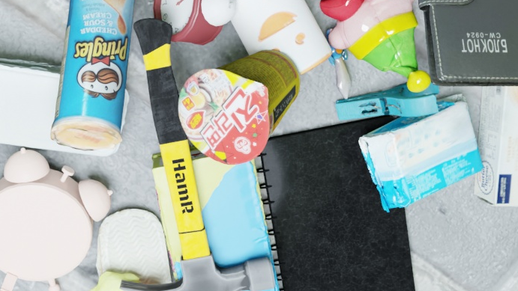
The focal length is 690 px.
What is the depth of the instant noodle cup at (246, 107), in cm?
70.3
